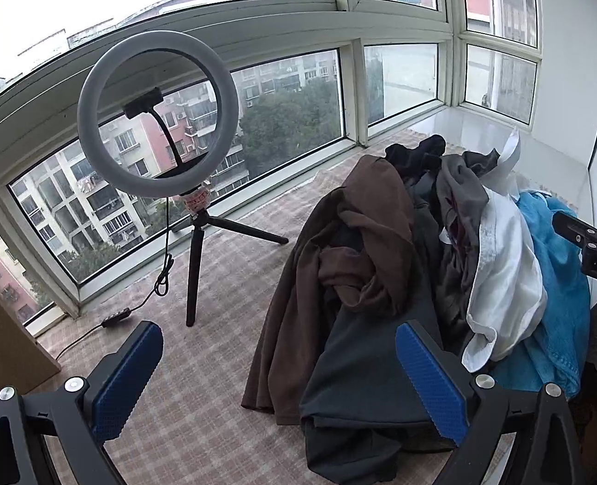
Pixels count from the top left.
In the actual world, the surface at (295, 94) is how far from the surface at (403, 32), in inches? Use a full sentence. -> The segment joining the surface at (295, 94) and the surface at (403, 32) has a length of 19.7 inches.
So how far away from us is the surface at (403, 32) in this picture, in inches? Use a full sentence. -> The estimated depth of the surface at (403, 32) from the camera is 28.9 inches.
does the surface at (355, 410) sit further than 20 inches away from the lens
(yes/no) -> no
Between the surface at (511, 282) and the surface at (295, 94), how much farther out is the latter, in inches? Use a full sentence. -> Along the optical axis, the surface at (295, 94) is offset behind the surface at (511, 282) by 17.2 inches.
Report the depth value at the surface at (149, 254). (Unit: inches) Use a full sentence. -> Looking through the camera, the surface at (149, 254) is about 22.7 inches away.
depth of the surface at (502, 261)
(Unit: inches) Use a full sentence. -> The surface at (502, 261) has a depth from the camera of 10.8 inches.
